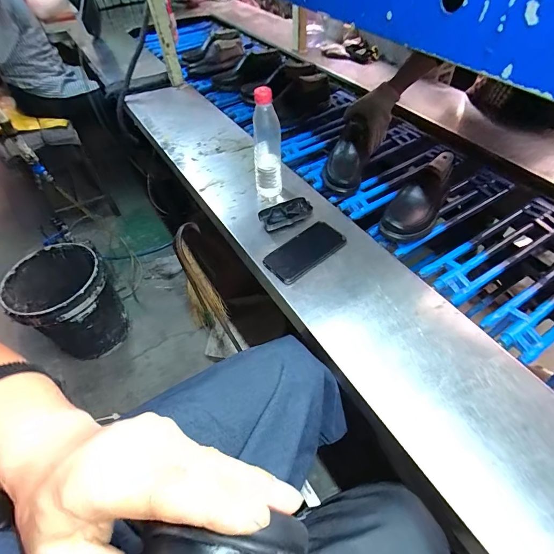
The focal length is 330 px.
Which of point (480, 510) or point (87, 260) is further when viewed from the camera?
point (87, 260)

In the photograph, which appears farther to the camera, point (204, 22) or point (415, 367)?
point (204, 22)

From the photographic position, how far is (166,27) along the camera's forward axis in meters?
1.055

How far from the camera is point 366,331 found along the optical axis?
1.802 ft

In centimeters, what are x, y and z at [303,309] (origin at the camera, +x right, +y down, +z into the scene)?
(4.5, 5.7, 57.9)

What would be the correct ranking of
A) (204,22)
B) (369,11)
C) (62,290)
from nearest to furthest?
(369,11), (62,290), (204,22)

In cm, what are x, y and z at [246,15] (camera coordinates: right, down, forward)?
(-17.6, -151.6, 192.5)

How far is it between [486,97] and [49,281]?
161.7 centimetres

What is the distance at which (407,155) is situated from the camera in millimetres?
948

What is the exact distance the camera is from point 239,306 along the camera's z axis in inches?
53.72

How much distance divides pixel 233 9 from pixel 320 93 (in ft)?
4.364

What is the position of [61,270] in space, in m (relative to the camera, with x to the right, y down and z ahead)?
(-0.814, -0.023, 1.253)

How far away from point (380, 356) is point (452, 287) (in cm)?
24.0

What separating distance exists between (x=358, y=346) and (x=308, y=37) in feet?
4.800

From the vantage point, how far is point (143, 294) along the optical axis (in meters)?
1.492

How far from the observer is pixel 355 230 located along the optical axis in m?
0.697

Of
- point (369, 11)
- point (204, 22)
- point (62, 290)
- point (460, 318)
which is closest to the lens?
point (369, 11)

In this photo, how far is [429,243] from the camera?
3.263 feet

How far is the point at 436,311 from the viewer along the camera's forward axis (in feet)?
1.875

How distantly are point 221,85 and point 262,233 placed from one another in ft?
2.750

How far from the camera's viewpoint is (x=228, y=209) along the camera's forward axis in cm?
75.8

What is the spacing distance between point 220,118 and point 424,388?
936 mm

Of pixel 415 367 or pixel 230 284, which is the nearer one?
pixel 415 367
